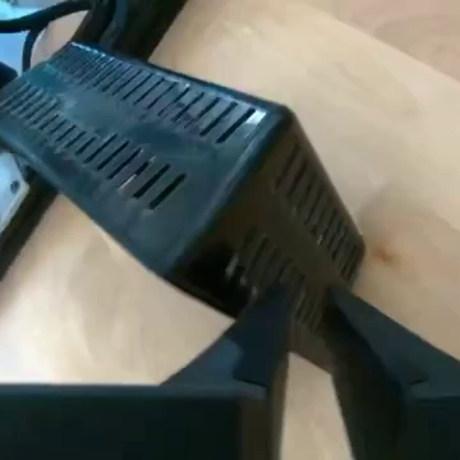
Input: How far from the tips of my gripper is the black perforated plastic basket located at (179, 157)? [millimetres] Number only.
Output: 50
